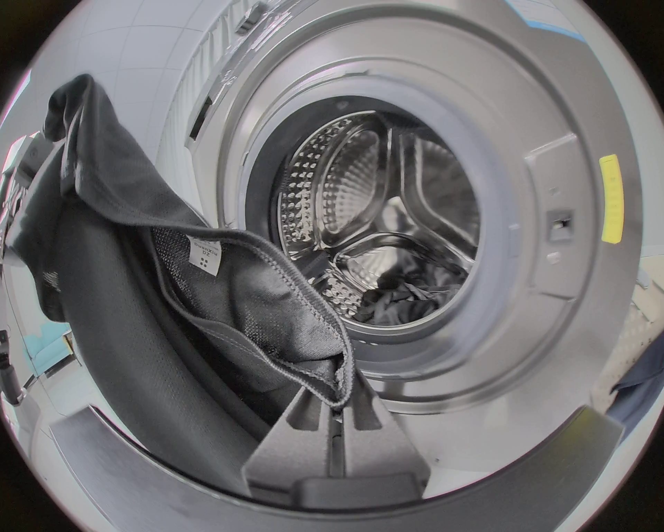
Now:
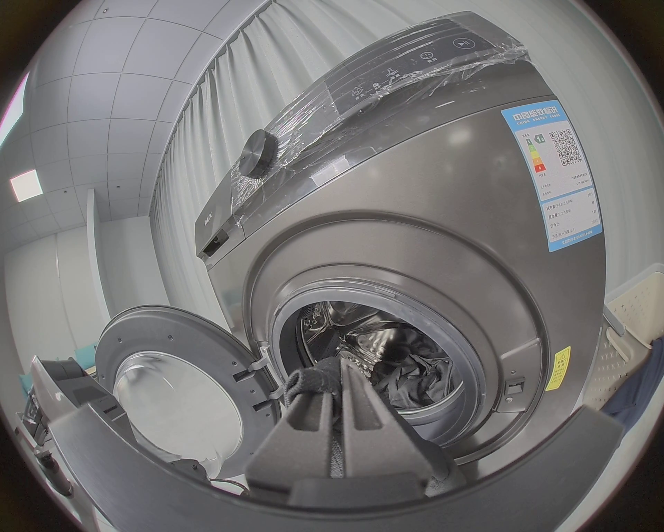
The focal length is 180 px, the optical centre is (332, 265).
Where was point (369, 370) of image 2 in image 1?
[358, 300]
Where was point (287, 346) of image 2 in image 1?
[256, 221]
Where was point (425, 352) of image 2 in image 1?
[422, 285]
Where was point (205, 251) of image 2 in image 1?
[192, 135]
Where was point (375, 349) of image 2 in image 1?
[366, 275]
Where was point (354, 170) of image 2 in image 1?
out of view
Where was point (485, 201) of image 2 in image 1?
out of view
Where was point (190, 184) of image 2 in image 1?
hidden
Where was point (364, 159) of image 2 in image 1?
out of view
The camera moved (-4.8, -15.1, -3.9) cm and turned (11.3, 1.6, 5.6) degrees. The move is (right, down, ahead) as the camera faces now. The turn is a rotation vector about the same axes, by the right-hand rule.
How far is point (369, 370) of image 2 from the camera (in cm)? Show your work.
Same point in image 1: (358, 300)
Lens distortion: too large to triangulate
Depth ≈ 54.0 cm
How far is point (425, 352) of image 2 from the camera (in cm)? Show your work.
Same point in image 1: (422, 285)
Lens distortion: too large to triangulate
Depth ≈ 48.7 cm
